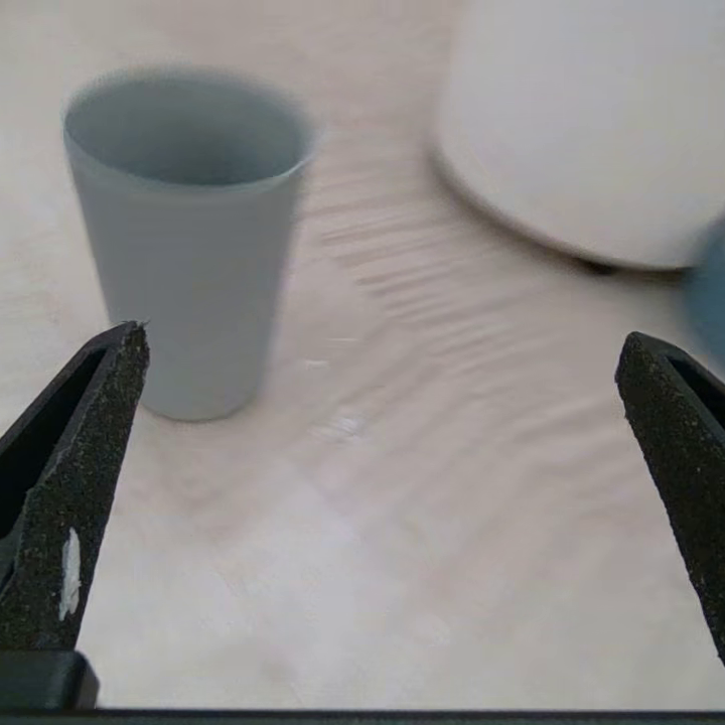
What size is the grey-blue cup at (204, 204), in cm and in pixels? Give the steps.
Real size ≈ 13.0 cm
Opposite edges: (170, 68), (254, 395)
Size in the image = √((254 - 170)² + (395 - 68)²) = 338 px
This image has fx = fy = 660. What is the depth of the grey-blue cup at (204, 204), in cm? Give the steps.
Distance from the camera = focal length × real size / size in the image = 660 × 13.0 / 338 = 25.4 cm
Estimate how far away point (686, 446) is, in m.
0.102
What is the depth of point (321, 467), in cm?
26.9
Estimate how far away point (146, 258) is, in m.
0.208
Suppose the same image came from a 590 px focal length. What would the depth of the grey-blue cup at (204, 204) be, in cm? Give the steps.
Distance from the camera = focal length × real size / size in the image = 590 × 13.0 / 338 = 22.7 cm
